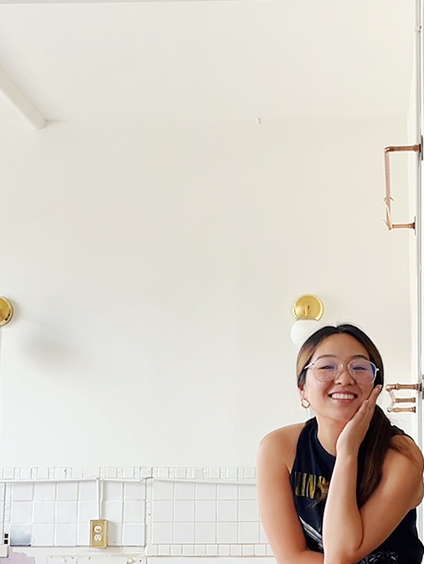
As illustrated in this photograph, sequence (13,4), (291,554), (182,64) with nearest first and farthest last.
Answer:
1. (291,554)
2. (13,4)
3. (182,64)

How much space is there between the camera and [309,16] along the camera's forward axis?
374 cm

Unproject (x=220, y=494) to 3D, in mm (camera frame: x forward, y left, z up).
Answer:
(4392, -37, -929)

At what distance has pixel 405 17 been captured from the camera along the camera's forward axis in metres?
3.71

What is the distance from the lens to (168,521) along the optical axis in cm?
438

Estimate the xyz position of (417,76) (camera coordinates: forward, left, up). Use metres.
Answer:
(3.31, -0.66, 0.65)

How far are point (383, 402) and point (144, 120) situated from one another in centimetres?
169

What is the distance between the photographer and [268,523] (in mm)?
2413

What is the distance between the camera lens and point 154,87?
14.5ft

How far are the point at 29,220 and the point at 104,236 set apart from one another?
1.16ft

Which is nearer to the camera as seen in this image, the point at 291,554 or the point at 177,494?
the point at 291,554

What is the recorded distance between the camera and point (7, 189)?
479 centimetres

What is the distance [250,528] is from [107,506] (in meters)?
0.63

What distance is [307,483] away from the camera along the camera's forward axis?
8.05 ft

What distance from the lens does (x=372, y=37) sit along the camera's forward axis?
389 centimetres

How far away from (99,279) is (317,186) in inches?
42.0

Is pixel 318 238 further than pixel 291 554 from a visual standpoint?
Yes

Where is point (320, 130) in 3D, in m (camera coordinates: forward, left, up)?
(4.68, -0.49, 0.68)

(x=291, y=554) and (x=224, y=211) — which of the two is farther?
(x=224, y=211)

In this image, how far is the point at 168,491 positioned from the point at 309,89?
1825mm

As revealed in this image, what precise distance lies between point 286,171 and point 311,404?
7.49 ft

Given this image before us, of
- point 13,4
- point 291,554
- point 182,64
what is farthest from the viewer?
point 182,64

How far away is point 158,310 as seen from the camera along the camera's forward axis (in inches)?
181
